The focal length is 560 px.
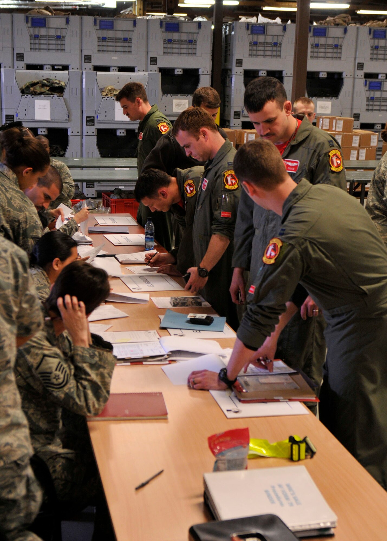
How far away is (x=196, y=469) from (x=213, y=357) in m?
0.63

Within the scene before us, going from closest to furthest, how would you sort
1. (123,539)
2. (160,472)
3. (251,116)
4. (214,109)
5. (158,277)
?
(123,539)
(160,472)
(251,116)
(158,277)
(214,109)

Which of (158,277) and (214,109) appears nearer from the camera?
(158,277)

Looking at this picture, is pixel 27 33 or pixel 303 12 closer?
pixel 303 12

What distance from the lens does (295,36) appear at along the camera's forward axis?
19.6ft

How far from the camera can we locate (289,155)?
8.03 feet

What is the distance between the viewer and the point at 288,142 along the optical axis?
8.05ft

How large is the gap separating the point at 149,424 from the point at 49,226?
2.49m

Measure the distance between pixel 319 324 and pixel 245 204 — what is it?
65 cm

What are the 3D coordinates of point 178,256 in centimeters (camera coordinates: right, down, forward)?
(-8, -8, 317)

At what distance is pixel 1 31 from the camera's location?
6.74 metres

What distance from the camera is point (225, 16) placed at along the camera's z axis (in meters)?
10.3

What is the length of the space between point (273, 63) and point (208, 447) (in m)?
6.83

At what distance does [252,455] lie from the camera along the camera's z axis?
1430mm

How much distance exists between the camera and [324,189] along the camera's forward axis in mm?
1768

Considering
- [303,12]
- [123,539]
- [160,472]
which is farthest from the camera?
[303,12]

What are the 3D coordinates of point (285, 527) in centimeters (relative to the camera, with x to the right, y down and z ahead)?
(18, 50, 109)

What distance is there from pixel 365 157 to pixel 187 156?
430 centimetres

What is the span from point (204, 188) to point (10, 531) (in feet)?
6.58

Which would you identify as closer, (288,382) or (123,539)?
(123,539)

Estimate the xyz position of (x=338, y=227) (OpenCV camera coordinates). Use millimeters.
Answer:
(428, -127, 1653)

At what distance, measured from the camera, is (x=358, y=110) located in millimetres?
7848

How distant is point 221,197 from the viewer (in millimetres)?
2742
